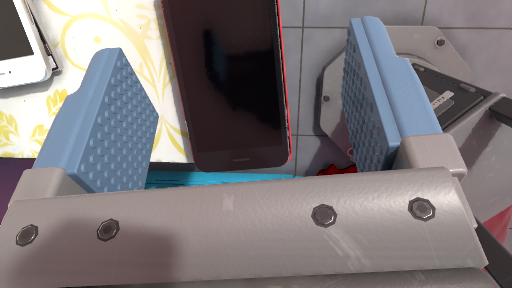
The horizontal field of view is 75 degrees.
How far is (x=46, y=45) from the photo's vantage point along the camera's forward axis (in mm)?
222

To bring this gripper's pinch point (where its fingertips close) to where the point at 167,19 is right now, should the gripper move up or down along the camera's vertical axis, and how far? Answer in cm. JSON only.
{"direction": "up", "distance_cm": 4.8}

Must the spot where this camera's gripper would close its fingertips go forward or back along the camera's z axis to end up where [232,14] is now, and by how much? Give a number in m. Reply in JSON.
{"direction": "forward", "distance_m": 0.068}

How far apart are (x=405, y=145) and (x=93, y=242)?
70 millimetres

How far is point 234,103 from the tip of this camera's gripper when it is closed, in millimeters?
88

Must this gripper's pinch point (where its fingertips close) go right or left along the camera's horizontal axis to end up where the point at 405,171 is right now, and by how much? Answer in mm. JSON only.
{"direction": "right", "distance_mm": 36}

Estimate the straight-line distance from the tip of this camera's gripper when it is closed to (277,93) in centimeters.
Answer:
8.6

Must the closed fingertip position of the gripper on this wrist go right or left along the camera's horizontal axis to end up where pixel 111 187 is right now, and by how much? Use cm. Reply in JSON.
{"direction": "left", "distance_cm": 3.9}

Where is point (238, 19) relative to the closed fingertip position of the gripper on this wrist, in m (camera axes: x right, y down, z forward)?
(-0.004, -0.047, 0.069)

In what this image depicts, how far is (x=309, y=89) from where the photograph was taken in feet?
3.048

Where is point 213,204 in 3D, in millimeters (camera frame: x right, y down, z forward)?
(-9, 12, 68)

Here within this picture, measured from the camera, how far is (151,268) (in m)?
0.062

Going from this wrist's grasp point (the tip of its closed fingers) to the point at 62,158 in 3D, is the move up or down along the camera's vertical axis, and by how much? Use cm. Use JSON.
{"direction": "down", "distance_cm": 3.1}

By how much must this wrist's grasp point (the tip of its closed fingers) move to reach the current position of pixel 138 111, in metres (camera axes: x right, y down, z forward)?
(-0.039, 0.015, -0.002)

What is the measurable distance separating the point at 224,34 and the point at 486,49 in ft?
3.028

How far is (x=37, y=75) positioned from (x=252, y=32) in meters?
0.147

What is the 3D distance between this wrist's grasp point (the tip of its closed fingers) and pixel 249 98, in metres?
0.086

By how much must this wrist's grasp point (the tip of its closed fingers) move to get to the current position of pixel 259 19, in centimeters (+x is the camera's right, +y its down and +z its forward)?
(0.8, -4.6, 6.8)

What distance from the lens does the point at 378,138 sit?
8.7 centimetres

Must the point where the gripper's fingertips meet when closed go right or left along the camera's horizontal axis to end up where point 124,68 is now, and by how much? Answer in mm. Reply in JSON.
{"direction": "left", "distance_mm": 41}
